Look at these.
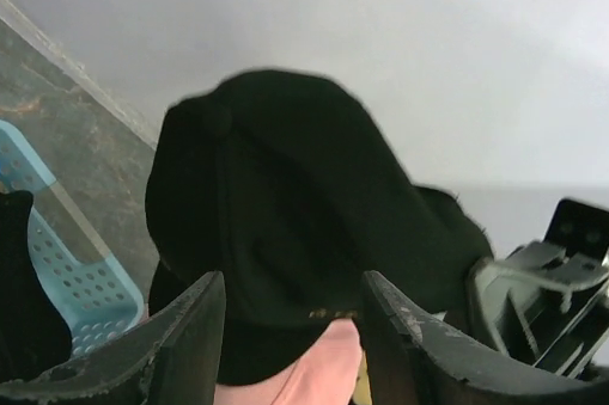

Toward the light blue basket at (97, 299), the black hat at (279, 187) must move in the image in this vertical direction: down.
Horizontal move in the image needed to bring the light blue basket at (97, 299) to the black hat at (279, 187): right.
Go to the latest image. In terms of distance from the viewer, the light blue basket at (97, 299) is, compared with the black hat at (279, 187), farther.
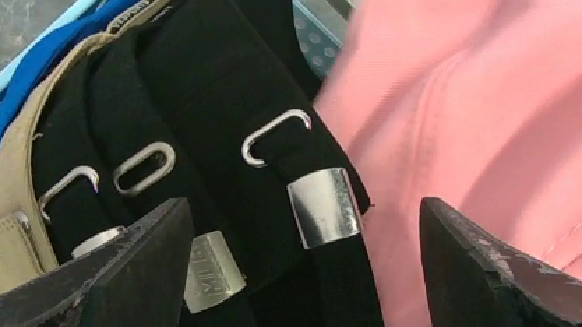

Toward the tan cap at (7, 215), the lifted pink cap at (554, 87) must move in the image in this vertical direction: down.
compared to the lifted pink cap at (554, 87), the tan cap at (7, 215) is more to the left in this shot.
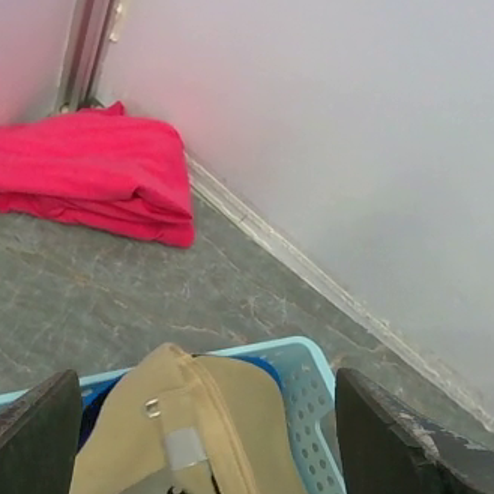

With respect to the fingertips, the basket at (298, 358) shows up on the right side of the frame.
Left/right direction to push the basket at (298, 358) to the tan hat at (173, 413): left.
